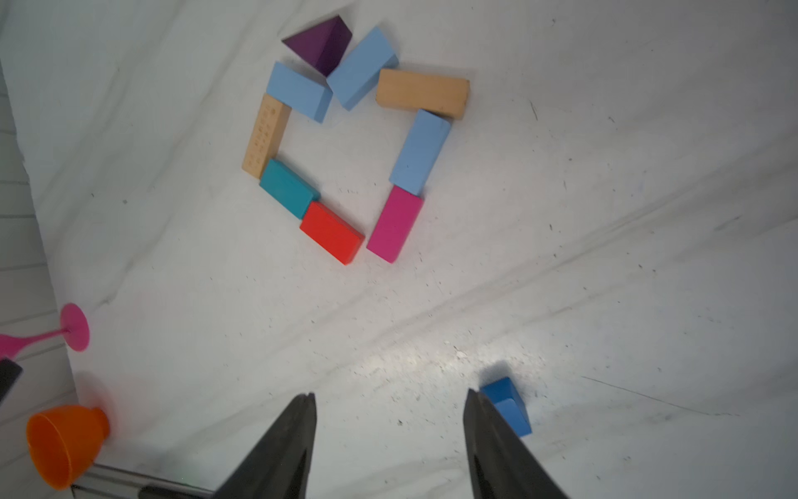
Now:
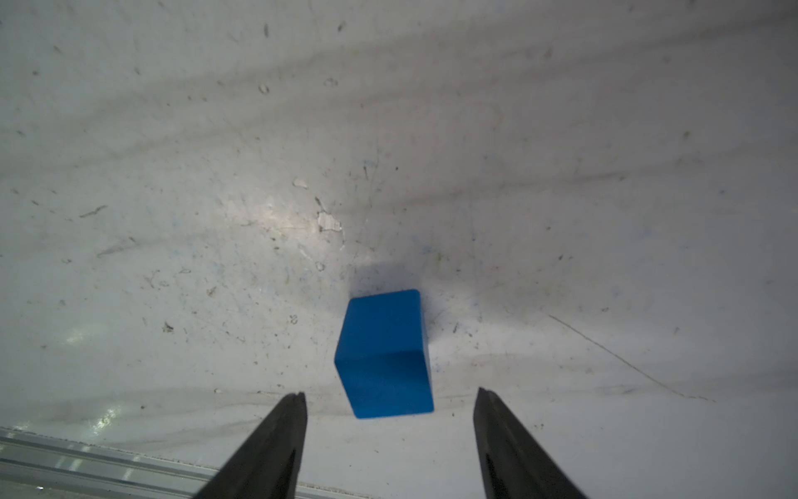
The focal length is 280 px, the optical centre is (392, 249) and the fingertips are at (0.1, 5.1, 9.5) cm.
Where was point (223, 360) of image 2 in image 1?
[425, 438]
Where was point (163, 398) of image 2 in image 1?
[396, 473]
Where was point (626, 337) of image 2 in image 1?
[634, 380]
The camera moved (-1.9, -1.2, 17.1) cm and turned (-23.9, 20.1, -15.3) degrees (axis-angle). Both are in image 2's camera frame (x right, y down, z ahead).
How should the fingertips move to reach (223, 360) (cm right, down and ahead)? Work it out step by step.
Same point in image 1: (425, 438)
Lens distortion: small
Without the rotation = (425, 438) rotated by (23.9, -20.1, 15.3) degrees = (297, 293)
Disparity in x = 297 − 223 = 74 px
Pixels from centre = 297 − 392 = -95 px
Depth = (focal length × move right − pixels from centre × move ahead) ÷ disparity = (280 × (-1.9) − (-95) × 17.1) ÷ 74 = (-532 − (-1624.5)) ÷ 74 = 1092.5 ÷ 74 = 14.8 cm
Right of the camera ≈ -9.0 cm
Down from the camera ≈ 5.4 cm
From the fingertips = (right, down, depth) − fingertips = (-9.0, 5.4, 14.8) − (0.1, 5.1, 9.5) = (-9.1, 0.3, 5.3) cm
Between the fingers? no
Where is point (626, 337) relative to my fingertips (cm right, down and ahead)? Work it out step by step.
Same point in image 1: (634, 380)
Lens distortion: small
Without the rotation = (634, 380) rotated by (23.9, -20.1, 15.3) degrees = (466, 276)
Disparity in x = 466 − 626 = -160 px
Pixels from centre = 466 − 392 = 74 px
Depth = (focal length × move right − pixels from centre × move ahead) ÷ disparity = (280 × (-1.9) − 74 × 17.1) ÷ (-160) = (-532 − 1265.4) ÷ (-160) = -1797.4 ÷ (-160) = 11.2 cm
Right of the camera ≈ 9.4 cm
Down from the camera ≈ 3.3 cm
From the fingertips = (right, down, depth) − fingertips = (9.4, 3.3, 11.2) − (0.1, 5.1, 9.5) = (9.3, -1.8, 1.7) cm
Between the fingers? no
